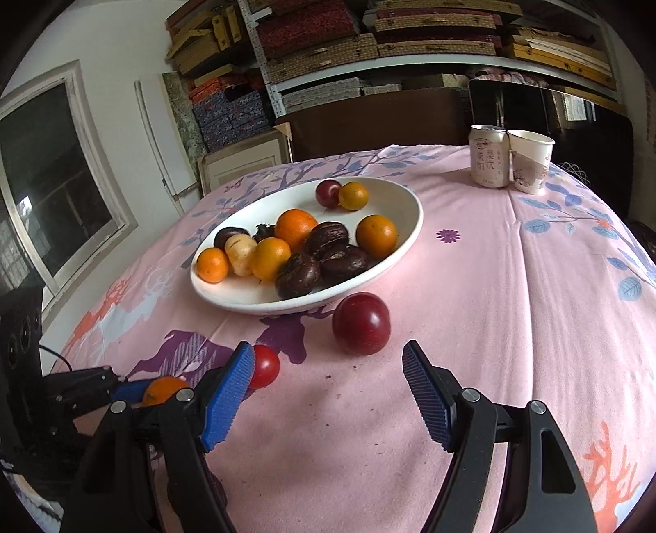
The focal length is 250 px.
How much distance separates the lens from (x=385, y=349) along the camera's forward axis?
0.535 feet

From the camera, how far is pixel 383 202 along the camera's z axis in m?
0.289

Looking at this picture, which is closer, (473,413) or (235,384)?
(473,413)

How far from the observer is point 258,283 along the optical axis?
23.6 cm

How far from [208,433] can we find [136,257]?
140.9 centimetres

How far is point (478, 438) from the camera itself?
0.052 meters

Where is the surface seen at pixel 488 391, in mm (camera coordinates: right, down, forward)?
(93, 65, 116)

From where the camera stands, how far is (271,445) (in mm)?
127

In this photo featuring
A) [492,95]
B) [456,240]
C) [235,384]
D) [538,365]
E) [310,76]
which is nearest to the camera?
[235,384]

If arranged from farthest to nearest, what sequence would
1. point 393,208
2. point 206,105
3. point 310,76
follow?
point 206,105 > point 310,76 > point 393,208

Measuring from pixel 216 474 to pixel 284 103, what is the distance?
4.568 ft

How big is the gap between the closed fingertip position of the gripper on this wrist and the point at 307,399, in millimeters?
46

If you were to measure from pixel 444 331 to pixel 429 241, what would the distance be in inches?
4.36

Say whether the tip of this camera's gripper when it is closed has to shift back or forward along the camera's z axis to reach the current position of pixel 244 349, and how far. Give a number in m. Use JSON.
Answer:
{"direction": "back", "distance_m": 0.022}

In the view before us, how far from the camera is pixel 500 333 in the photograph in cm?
14.1

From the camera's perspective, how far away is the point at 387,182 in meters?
0.292

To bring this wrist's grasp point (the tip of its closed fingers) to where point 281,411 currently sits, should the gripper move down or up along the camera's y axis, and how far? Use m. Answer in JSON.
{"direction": "down", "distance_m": 0.048}

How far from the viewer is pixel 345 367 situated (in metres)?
0.161

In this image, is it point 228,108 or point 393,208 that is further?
point 228,108

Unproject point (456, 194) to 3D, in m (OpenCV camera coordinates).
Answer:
(0.172, -0.116, 0.300)

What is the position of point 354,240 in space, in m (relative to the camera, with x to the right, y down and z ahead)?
(0.025, -0.042, 0.263)

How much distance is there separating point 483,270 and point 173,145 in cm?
162.6

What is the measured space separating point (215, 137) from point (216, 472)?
5.524 ft

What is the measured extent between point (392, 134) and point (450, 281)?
1.015 meters

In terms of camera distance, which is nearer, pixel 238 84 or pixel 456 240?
pixel 456 240

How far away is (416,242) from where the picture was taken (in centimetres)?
24.1

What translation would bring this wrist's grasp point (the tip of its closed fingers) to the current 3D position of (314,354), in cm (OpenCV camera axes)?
(-1.2, 1.6, 4.6)
